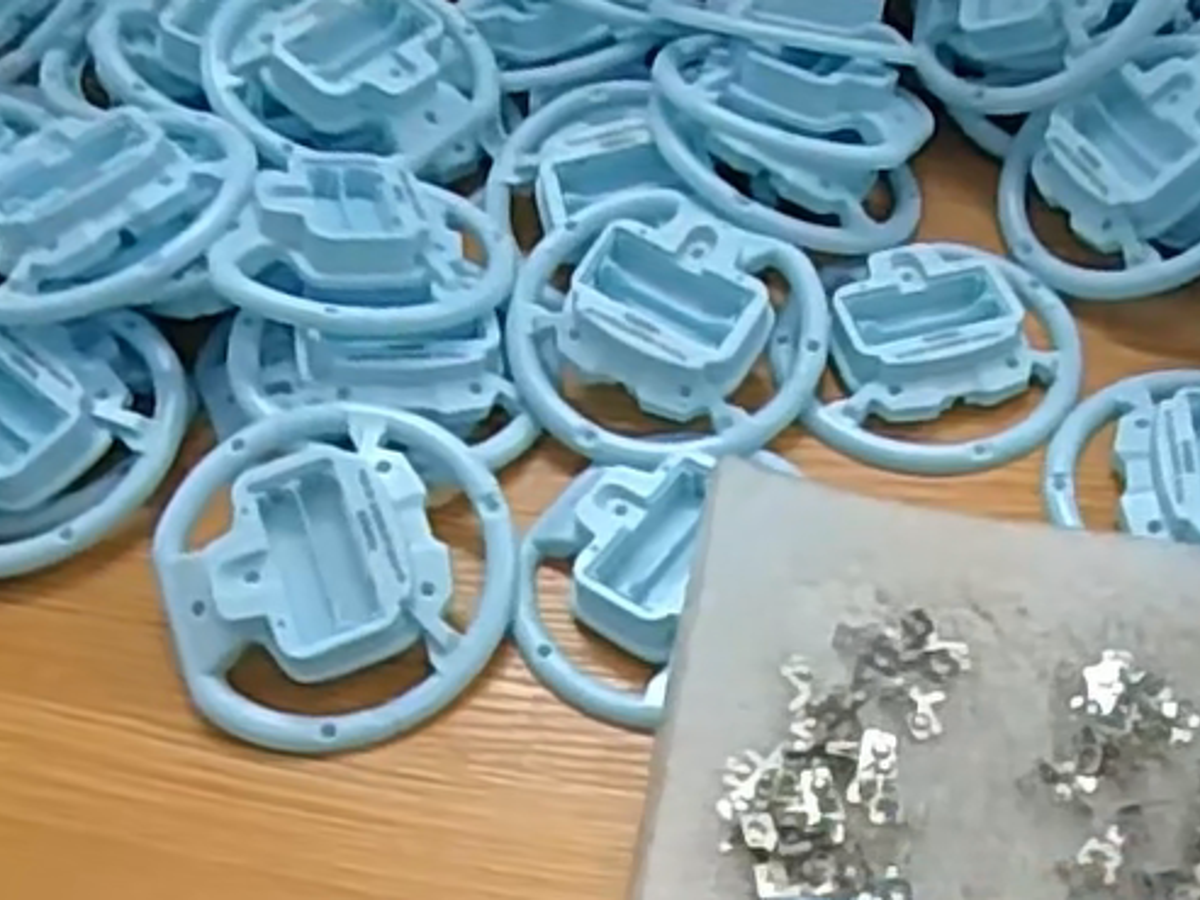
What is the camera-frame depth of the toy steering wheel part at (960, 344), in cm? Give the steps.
Opposite edges: (831, 359), (1082, 359)
Real size across the line of sight: about 8.4 cm
Size in the image = 1082 - 831 = 251 px
Focal length: about 1420 px
Distance = focal length * real size / size in the image = 1420 * 8.4 / 251 = 47.5 cm
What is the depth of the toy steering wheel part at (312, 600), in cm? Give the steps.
Opposite edges: (155, 576), (515, 576)
Real size across the line of sight: about 10.5 cm
Size in the image = 515 - 155 = 360 px
Distance = focal length * real size / size in the image = 1420 * 10.5 / 360 = 41.4 cm
